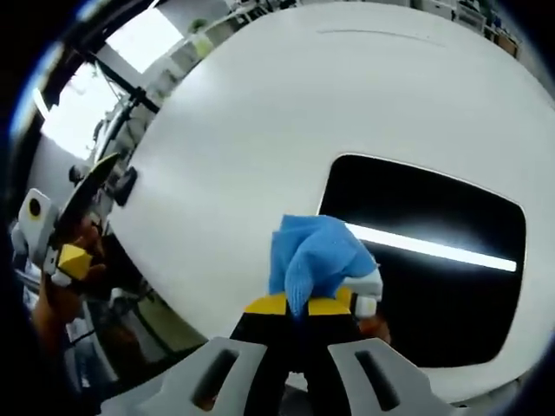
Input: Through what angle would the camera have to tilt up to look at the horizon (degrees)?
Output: Approx. 61°
